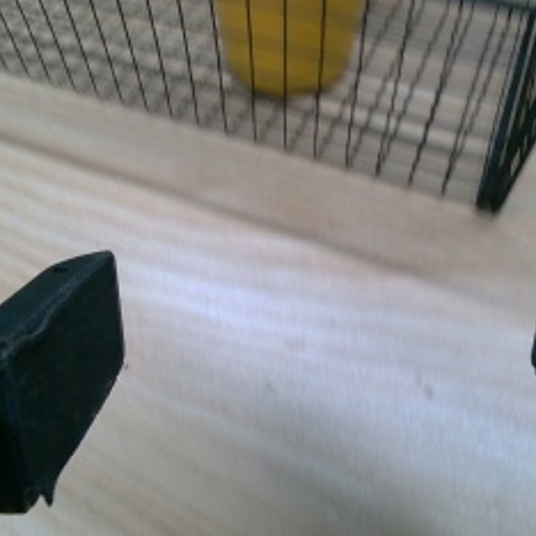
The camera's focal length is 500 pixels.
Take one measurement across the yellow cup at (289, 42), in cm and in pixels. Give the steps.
True size ≈ 5.7 cm
Edges: (223, 42), (353, 42)
Size in pixels = 353 - 223 = 130 px
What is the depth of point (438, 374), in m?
0.15
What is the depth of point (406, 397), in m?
0.15
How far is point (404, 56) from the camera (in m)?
0.24
